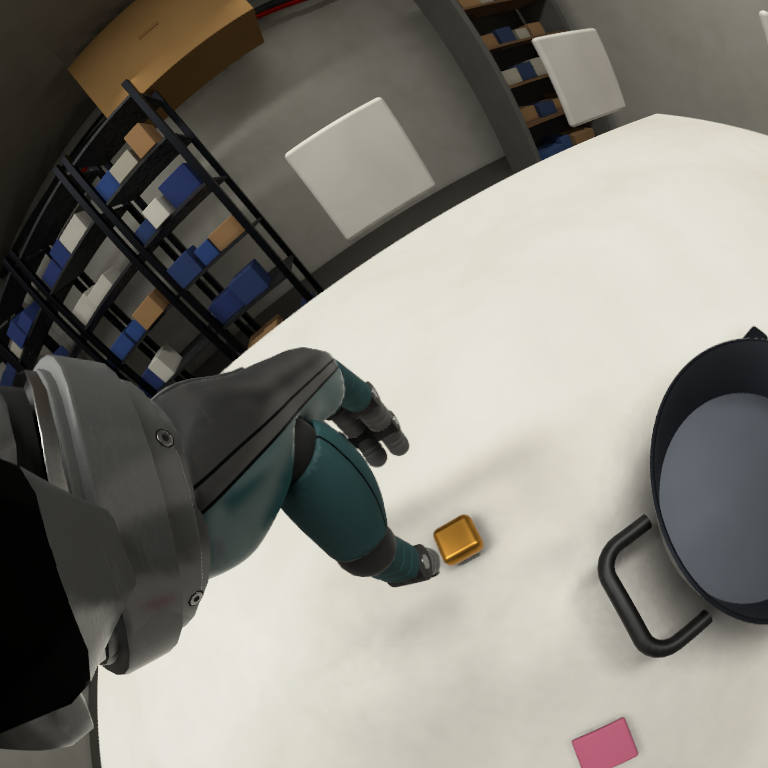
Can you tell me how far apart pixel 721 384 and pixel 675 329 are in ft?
0.266

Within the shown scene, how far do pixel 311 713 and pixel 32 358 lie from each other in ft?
12.747

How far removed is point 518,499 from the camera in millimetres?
219

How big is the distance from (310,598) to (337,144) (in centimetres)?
131.9

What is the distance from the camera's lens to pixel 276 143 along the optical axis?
2.664 m

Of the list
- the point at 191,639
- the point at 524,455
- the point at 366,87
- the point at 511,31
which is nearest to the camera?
the point at 524,455

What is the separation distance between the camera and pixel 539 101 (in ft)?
6.483

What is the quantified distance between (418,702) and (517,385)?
0.891 ft

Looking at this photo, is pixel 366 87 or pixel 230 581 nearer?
pixel 230 581

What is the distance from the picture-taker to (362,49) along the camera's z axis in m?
2.161

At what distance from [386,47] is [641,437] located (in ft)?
13.401

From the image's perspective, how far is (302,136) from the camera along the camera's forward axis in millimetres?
2682

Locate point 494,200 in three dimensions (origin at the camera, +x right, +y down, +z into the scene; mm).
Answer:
(219, -363, 561)

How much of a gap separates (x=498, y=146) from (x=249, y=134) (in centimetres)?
282.2

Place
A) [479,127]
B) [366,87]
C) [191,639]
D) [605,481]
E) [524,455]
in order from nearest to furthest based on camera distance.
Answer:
[605,481], [524,455], [191,639], [366,87], [479,127]

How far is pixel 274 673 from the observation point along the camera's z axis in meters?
0.209

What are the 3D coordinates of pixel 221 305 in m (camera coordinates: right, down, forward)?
(-1.148, -0.554, 2.100)

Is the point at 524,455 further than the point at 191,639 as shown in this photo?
No

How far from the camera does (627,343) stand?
23.8 cm

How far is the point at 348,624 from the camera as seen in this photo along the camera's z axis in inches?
8.57

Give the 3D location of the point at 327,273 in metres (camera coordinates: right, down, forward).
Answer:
(-0.594, -1.162, 3.314)

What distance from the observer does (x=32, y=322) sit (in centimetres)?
149.4

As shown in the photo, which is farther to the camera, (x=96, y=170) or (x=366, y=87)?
(x=366, y=87)
